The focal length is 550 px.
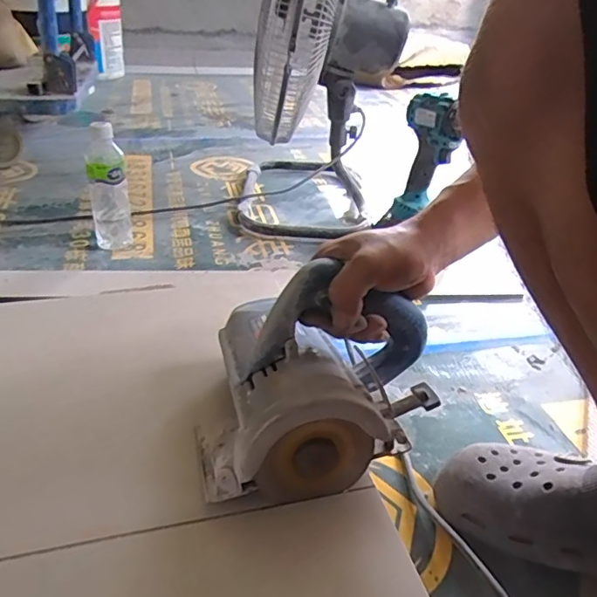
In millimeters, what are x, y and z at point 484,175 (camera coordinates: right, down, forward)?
(113, -74, 332)

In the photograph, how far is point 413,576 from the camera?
39.2 centimetres

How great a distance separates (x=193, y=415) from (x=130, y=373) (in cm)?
9.4

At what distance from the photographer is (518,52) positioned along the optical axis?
0.895ft

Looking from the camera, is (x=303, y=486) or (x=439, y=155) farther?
(x=439, y=155)

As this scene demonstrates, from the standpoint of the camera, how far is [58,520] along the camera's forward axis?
1.366 ft

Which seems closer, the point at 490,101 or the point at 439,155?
the point at 490,101

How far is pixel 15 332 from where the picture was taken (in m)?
0.599

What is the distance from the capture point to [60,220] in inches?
39.08

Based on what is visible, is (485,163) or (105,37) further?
(105,37)

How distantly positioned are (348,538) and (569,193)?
0.290 m

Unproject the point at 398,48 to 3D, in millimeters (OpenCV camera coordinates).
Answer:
(175, -437, 957)

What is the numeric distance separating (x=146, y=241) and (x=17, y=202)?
0.303 meters

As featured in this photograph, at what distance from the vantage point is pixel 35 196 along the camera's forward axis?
107.6 centimetres

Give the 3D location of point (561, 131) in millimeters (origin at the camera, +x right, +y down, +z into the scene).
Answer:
(129, -82, 268)

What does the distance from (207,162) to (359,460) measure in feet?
3.357

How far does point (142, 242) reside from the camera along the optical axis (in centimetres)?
94.1

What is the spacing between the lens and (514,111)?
0.918 ft

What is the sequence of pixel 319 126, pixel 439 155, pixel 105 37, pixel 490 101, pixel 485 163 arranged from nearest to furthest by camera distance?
pixel 490 101 → pixel 485 163 → pixel 439 155 → pixel 319 126 → pixel 105 37

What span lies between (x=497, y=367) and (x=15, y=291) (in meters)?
0.654

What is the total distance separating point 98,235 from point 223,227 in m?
0.223

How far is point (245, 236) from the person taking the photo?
0.987m

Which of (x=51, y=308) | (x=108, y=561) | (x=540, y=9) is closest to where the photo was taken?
(x=540, y=9)
